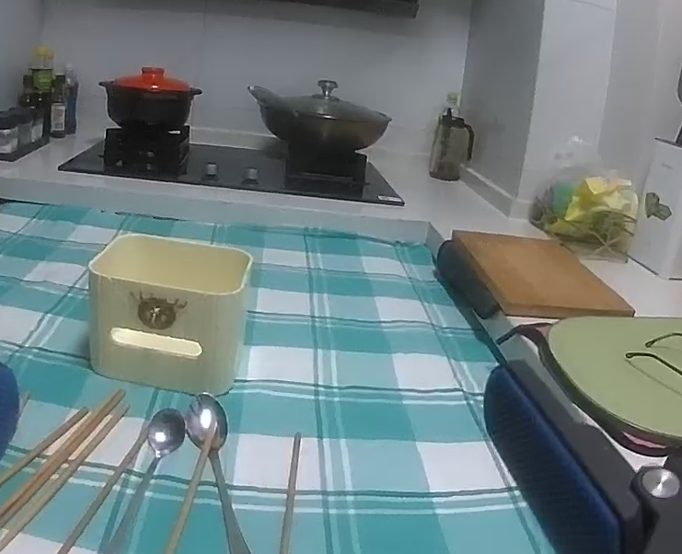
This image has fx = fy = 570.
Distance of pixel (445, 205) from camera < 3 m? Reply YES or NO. YES
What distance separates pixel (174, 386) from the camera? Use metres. Its depth is about 0.572 m.
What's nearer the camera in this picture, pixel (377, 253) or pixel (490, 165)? Pixel (377, 253) is closer to the camera.
